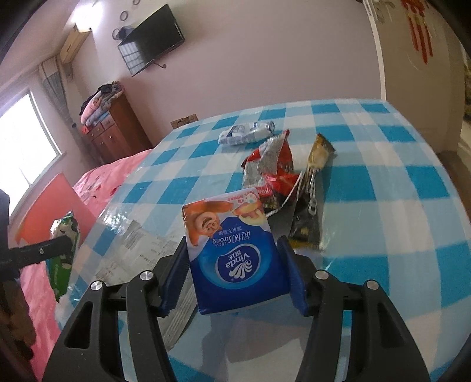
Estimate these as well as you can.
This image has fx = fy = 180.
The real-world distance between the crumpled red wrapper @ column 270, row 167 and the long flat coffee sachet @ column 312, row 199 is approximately 2 inches.
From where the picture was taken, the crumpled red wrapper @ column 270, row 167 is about 7 inches away.
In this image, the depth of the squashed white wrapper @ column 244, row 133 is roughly 11 inches.
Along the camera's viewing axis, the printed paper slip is 7 inches out.
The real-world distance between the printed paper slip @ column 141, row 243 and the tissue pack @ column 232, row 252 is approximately 5 inches.
